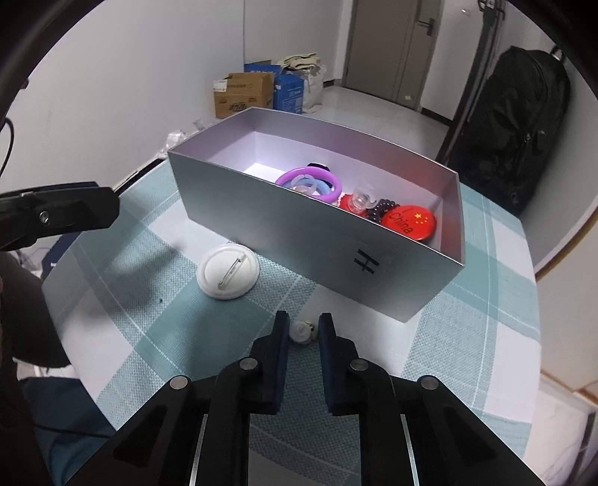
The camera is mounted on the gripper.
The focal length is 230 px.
Tell me whether the spot at pixel (435,240) is closer to the camera than the spot at pixel (426,197). Answer in JSON. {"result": true}
Distance of the spot at pixel (250,358) relative to the spot at pixel (124,135) in centimetres? Roughly is fine. Answer in JSON. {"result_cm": 106}
Guess how far the spot at pixel (250,358) is from the lens. In centimetres, please. Roughly is fine. Answer in JSON. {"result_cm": 8}
At what distance from the camera does the spot at pixel (234,192) appear in centimetres? Roughly is fine. Answer in JSON. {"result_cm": 12}
What's the z-distance of the spot at pixel (453,207) from the camera in centimetres? Roughly is fine. Answer in JSON. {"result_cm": 12}
Hey, which is nearer the camera, the spot at pixel (377,100) or the spot at pixel (124,135)? Answer in JSON. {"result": "spot at pixel (124,135)"}
